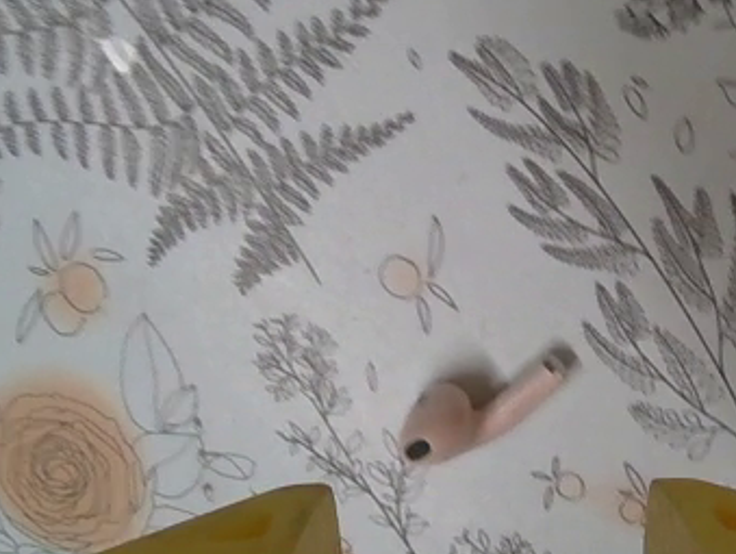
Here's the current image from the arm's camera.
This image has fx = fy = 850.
shallower of the point at column 509, row 361 and the point at column 7, row 292: The point at column 509, row 361.
distance from the point at column 333, row 448 to the point at column 487, row 198: 6.1 cm.
more distant: the point at column 487, row 198 or the point at column 333, row 448: The point at column 333, row 448.
the point at column 509, row 361 → the point at column 465, row 257 length: 2.2 cm.
sensor-to-point at column 465, row 257 distance: 15.7 cm.
